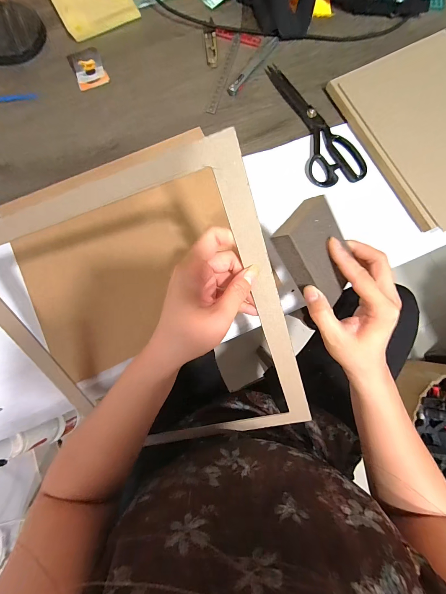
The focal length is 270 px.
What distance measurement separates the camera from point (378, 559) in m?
0.210

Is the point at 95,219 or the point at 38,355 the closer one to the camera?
the point at 38,355

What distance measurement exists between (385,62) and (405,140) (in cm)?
13.7

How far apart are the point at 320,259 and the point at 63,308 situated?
1.159ft

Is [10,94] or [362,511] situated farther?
[10,94]

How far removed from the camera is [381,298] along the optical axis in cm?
24.8

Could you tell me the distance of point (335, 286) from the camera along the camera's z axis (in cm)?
27.5

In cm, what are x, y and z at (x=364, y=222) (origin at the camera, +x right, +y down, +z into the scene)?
(27.4, -14.4, 51.3)

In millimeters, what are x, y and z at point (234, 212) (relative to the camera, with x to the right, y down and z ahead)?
(9, -71, 224)

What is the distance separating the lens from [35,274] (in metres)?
0.387

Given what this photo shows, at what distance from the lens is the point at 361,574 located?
19.9 cm

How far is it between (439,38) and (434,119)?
6.24 inches

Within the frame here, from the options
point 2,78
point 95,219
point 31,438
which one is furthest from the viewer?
point 31,438

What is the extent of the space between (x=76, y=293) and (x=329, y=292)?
347mm

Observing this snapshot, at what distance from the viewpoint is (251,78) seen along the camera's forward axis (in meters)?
0.450

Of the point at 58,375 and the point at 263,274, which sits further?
the point at 58,375

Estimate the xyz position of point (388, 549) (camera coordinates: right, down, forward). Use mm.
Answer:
(134, 205, 215)

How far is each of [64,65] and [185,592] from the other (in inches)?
27.35

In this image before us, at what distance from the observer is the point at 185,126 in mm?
437

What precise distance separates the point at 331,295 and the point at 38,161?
0.482m

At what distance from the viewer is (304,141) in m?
0.439

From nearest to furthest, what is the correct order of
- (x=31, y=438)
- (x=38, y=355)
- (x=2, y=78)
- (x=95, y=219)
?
1. (x=38, y=355)
2. (x=95, y=219)
3. (x=2, y=78)
4. (x=31, y=438)

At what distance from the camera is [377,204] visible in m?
0.497
